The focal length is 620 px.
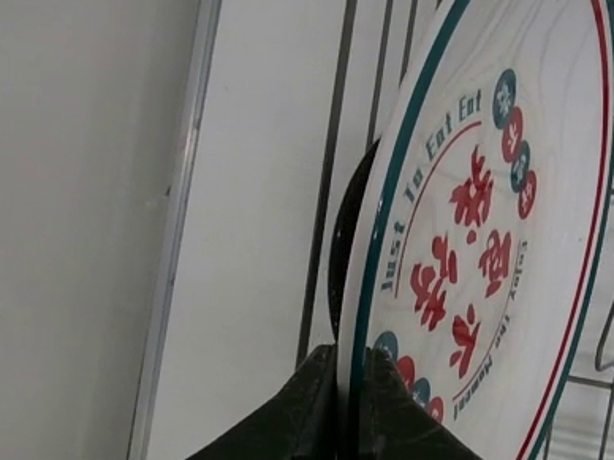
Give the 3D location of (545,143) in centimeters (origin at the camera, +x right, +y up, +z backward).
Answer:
(8.4, 3.1, -21.3)

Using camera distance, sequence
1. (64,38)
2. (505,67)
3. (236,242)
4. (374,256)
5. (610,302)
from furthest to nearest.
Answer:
(236,242)
(64,38)
(610,302)
(505,67)
(374,256)

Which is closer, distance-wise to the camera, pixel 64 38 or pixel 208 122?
pixel 64 38

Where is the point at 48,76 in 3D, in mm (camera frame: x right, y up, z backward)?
(-156, 92, -406)

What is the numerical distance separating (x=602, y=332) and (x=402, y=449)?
316 millimetres

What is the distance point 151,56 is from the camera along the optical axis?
484 mm

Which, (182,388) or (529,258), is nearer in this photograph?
(529,258)

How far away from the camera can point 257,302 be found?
444mm

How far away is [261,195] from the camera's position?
449mm

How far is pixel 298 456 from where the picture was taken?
3.12 inches

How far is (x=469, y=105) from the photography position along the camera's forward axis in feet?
0.546

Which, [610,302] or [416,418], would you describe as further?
[610,302]

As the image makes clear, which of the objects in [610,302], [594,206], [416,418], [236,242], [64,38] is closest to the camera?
[416,418]

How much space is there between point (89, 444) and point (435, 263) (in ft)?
1.327

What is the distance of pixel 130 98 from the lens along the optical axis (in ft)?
1.552

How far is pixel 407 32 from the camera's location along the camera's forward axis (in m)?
0.413

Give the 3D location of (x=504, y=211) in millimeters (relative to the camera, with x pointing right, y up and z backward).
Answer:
(65, 6, -202)

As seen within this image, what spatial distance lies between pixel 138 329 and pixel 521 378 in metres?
0.345

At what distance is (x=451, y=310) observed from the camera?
185 mm

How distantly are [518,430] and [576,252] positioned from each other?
8.1cm

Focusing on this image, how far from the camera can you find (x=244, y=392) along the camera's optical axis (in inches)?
17.40

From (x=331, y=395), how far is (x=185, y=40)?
1.436 ft

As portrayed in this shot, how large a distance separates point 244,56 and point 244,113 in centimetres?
4.1
